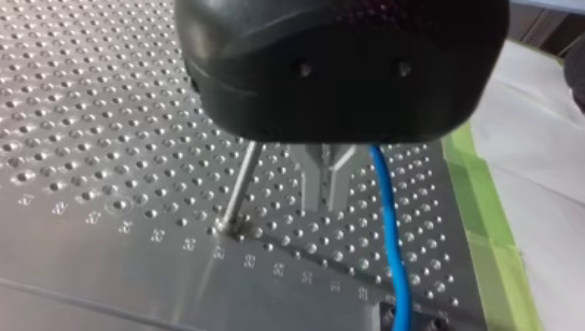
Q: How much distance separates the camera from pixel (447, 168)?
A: 44.1 cm
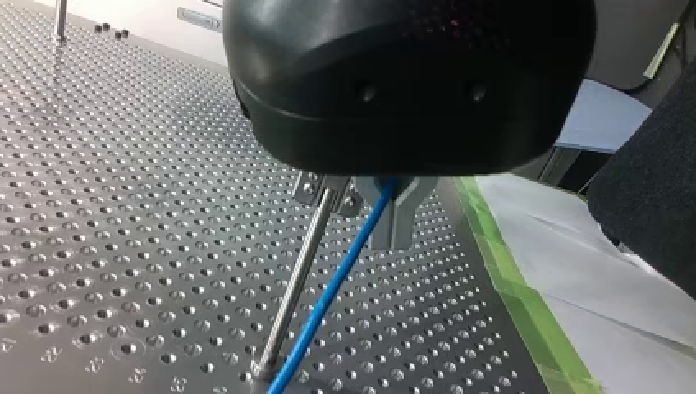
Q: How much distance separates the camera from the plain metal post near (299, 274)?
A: 24.4 cm
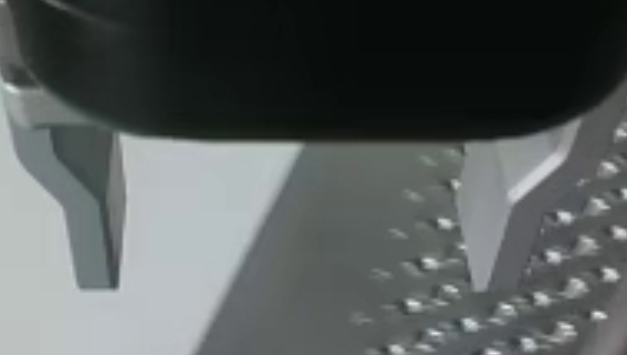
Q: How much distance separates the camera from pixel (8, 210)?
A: 37.3 cm
